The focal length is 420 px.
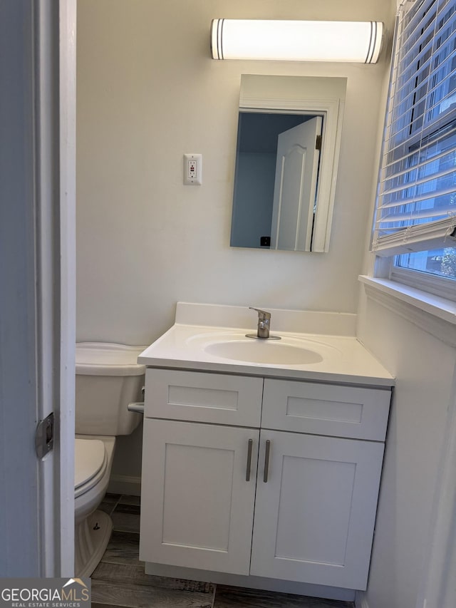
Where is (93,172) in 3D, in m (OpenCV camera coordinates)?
(-0.55, -0.53, 1.73)

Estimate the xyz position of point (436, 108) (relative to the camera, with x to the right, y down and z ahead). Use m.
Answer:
(0.55, -0.52, 1.13)

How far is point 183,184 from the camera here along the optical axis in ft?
5.58

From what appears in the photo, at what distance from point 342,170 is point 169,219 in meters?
0.71

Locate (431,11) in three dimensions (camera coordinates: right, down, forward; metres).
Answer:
(0.54, -0.78, 1.13)

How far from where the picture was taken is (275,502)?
129 centimetres

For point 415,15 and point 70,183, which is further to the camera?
point 415,15

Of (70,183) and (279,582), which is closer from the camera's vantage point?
(70,183)

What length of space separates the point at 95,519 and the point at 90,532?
0.26 ft

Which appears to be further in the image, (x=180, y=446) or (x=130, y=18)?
(x=130, y=18)

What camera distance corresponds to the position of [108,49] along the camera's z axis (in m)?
1.65

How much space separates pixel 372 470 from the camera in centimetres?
124

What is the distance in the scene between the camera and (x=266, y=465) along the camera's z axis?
127 centimetres

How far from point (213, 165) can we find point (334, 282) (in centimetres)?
67

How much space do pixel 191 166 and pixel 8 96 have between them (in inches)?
48.8

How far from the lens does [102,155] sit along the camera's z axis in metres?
1.71

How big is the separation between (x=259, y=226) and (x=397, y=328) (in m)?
0.71

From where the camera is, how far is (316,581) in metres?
1.30

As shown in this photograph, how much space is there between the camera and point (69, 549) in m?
0.63

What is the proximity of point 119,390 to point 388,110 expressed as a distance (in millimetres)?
1394

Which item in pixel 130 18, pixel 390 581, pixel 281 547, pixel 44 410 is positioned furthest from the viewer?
pixel 130 18

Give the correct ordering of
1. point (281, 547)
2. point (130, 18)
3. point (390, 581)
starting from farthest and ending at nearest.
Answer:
1. point (130, 18)
2. point (281, 547)
3. point (390, 581)

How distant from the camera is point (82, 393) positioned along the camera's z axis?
160 cm
